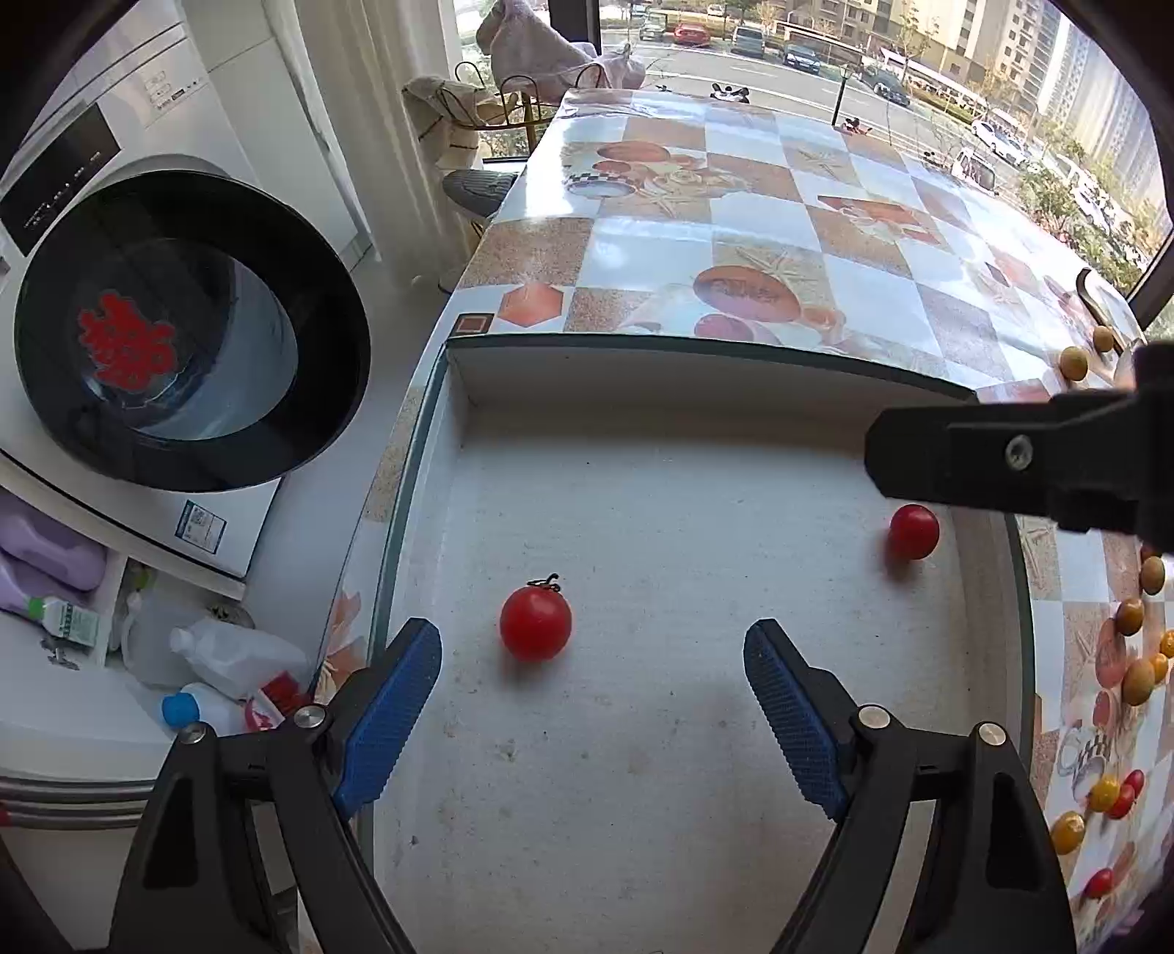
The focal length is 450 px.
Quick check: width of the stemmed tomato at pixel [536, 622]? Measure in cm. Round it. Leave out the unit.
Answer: 2
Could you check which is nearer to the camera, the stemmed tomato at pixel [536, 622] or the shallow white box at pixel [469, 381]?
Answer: stemmed tomato
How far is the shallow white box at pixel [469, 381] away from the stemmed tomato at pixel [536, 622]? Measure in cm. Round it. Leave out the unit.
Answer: 9
